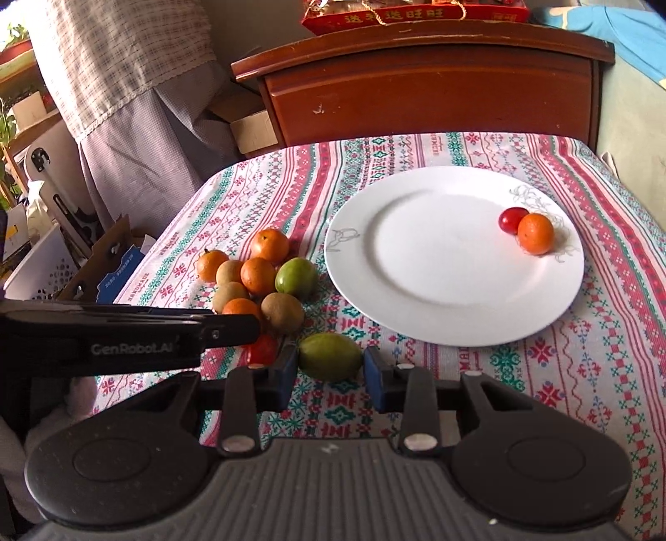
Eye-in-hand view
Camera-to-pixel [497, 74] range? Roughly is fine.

about 0.26 m

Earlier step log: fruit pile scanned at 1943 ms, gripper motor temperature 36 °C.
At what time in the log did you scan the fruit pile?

At 1943 ms.

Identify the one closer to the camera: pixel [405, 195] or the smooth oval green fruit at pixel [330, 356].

the smooth oval green fruit at pixel [330, 356]

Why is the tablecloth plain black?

It isn't; it's white with colourful patterns.

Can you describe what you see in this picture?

A black gripper holds a green fruit over a table with a patterned cloth, next to a pile of assorted fruit and a white plate with two small fruits on it, while a person stands behind.

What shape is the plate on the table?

The plate is round.

